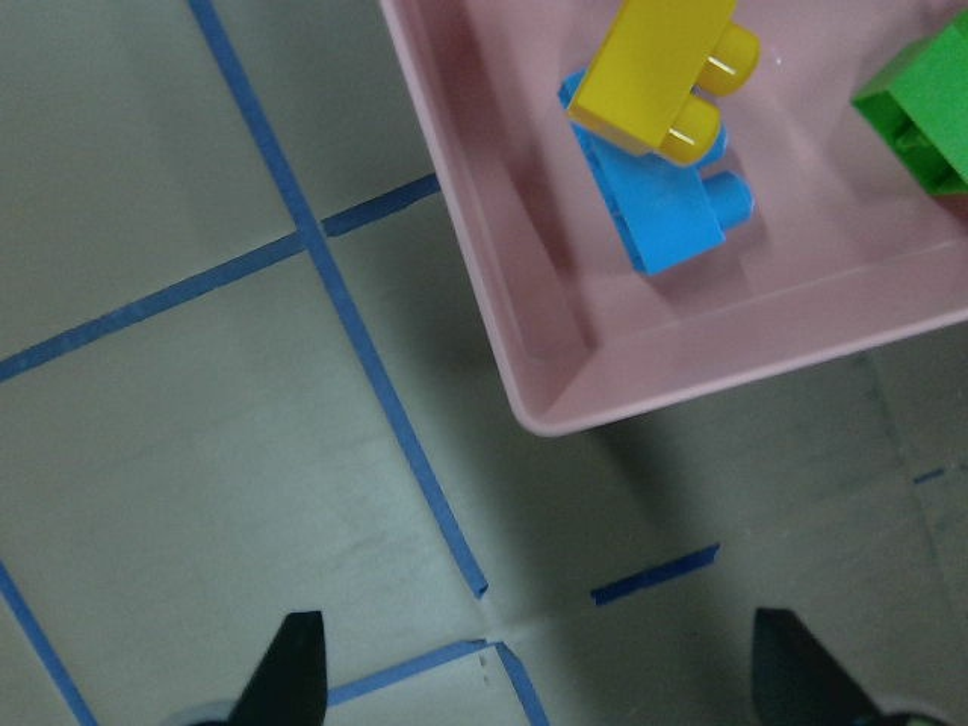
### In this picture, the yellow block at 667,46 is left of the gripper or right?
Hmm, right.

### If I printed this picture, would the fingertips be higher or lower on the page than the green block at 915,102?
The fingertips are lower in the picture.

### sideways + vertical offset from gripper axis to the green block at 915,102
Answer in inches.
Go 6.9 in right and 6.2 in up.

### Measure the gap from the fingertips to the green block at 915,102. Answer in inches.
11.2 in from the fingertips.

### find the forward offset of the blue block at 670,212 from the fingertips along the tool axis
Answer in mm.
Close to 179 mm.

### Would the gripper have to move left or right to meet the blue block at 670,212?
Confirmed: right.

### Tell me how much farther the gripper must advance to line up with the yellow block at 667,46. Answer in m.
The yellow block at 667,46: 0.139 m.

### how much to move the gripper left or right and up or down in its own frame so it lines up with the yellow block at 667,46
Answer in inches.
You'd move 2.4 in right and 6.8 in up.

